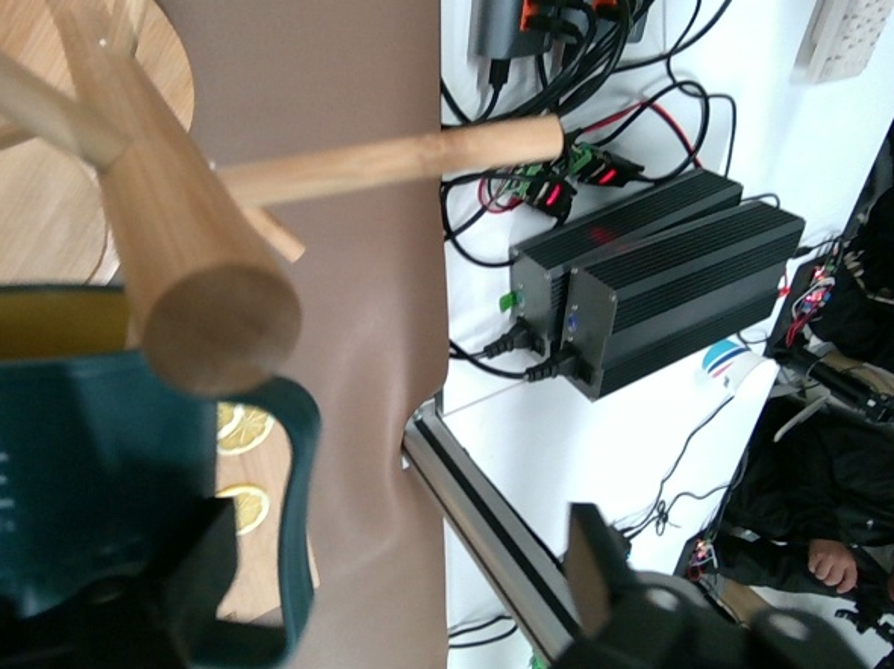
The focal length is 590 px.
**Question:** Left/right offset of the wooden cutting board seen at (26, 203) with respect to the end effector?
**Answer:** left: 21.0 centimetres

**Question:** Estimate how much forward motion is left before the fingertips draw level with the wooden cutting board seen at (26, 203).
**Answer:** 15.6 centimetres

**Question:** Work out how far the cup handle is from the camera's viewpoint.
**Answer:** 13.7 centimetres

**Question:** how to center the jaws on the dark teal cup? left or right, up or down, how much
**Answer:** left: 5.6 centimetres and up: 4.0 centimetres

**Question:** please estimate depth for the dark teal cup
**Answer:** 10.8 centimetres

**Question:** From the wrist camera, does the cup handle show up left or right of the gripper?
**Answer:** left

